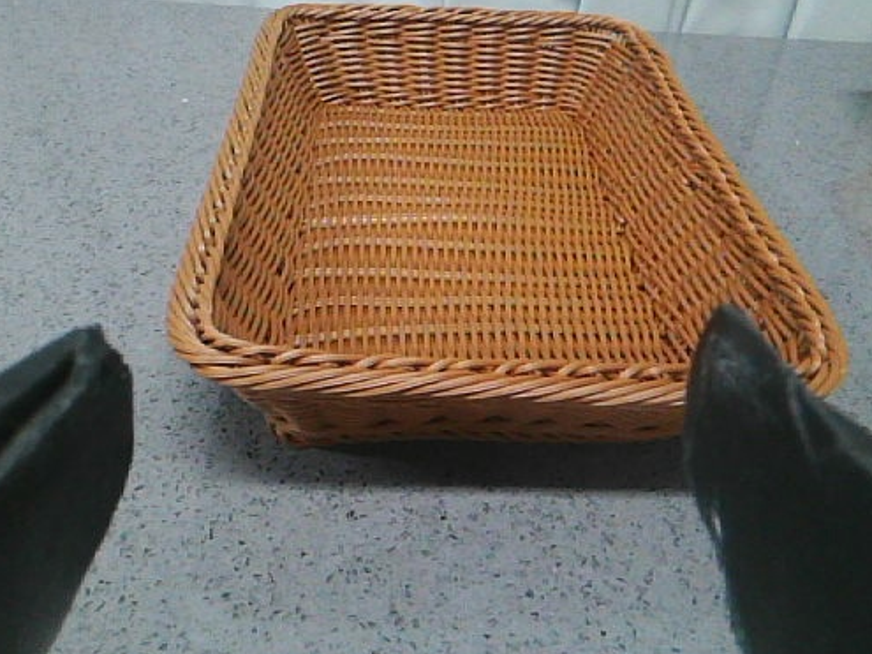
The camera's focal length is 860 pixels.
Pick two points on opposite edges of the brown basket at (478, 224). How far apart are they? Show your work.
Actual size ≈ 24.3 cm
Edges: (195, 226), (767, 219)
Size in the image = √((767 - 195)² + (226 - 219)²) = 572 px
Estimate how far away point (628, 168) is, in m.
0.48
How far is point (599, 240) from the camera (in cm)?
45.2
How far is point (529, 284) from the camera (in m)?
0.42
